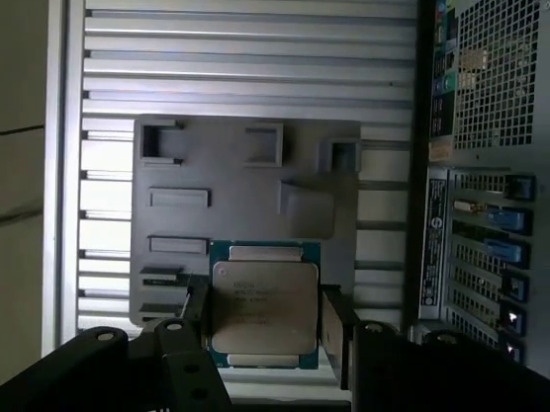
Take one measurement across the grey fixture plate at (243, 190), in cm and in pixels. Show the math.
Real span: about 21.5 cm
Edge pixels: (132, 219), (355, 225)
Apparent span = sqrt((355 - 132)^2 + (225 - 219)^2) = 223 px
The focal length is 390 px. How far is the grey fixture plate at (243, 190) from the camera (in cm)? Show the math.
Distance = focal length * real span / apparent span = 390 * 21.5 / 223 = 37.6 cm
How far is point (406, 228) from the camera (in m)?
0.38
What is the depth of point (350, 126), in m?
0.37
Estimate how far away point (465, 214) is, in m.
0.33
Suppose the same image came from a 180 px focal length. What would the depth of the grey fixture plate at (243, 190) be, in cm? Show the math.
Distance = focal length * real span / apparent span = 180 * 21.5 / 223 = 17.4 cm
